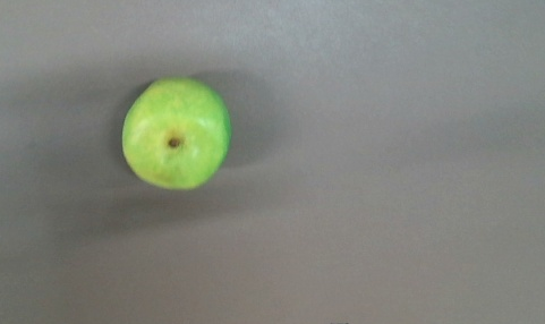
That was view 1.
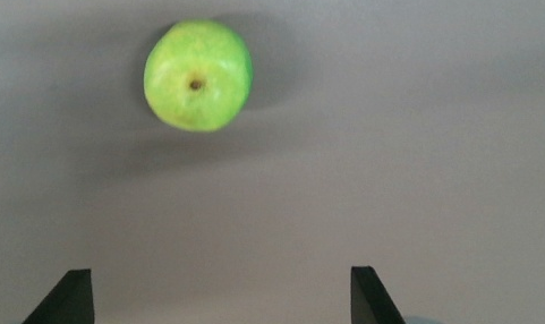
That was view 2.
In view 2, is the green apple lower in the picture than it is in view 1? no
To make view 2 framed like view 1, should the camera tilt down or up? up
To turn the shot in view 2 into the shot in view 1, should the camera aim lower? no
